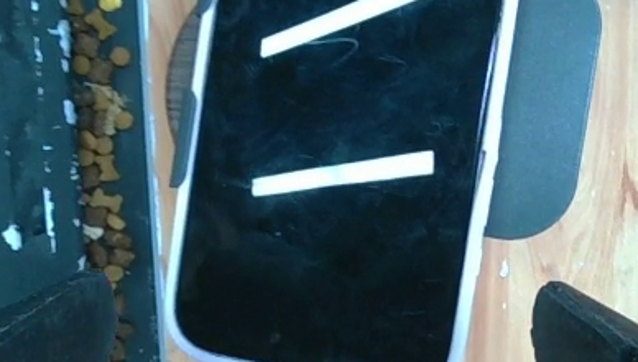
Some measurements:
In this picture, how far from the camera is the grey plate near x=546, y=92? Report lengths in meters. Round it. Maybe 0.17 meters.
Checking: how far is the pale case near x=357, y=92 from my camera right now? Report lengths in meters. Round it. Roughly 0.17 meters from the viewpoint.
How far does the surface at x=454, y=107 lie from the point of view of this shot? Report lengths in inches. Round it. About 6 inches.
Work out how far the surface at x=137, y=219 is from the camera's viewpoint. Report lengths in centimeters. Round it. I'd say 25 centimeters.
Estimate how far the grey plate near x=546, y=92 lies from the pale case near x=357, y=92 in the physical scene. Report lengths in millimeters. My estimate is 45 millimeters.
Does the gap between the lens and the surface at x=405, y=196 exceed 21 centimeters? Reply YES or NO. NO
